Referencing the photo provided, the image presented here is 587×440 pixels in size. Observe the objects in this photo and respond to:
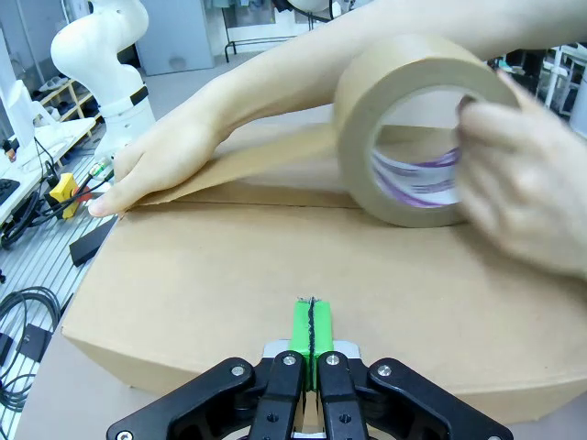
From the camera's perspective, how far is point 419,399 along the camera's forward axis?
0.082 meters

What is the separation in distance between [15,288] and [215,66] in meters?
3.659

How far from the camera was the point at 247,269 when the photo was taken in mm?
197

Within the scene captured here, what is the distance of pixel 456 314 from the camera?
0.532ft

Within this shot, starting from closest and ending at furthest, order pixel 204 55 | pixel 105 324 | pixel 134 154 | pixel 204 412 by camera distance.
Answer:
pixel 204 412 → pixel 105 324 → pixel 134 154 → pixel 204 55

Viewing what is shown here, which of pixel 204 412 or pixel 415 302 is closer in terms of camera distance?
pixel 204 412

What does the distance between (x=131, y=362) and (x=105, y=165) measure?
64.2 cm

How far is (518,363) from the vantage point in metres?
0.135

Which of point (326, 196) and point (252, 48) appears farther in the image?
point (252, 48)

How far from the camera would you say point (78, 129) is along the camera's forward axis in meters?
0.861

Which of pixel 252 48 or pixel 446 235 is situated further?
pixel 252 48

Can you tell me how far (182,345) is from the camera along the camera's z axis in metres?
0.164

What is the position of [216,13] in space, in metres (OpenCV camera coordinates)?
(-0.907, -2.530, 3.262)

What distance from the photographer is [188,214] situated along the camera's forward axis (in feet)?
0.773

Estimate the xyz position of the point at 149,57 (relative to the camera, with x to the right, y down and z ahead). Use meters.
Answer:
(-1.778, -2.103, 3.434)

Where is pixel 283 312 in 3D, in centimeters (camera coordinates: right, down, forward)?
(-0.6, 4.5, 17.6)

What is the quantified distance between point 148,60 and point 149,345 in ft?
14.069

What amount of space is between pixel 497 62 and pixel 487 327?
9.127 ft

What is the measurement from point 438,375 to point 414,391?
0.068m

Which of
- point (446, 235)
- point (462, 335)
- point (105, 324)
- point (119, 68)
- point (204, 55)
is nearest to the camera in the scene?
point (462, 335)

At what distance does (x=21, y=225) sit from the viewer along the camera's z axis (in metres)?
0.580

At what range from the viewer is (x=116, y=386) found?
24.6 centimetres

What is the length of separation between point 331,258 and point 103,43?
588 mm
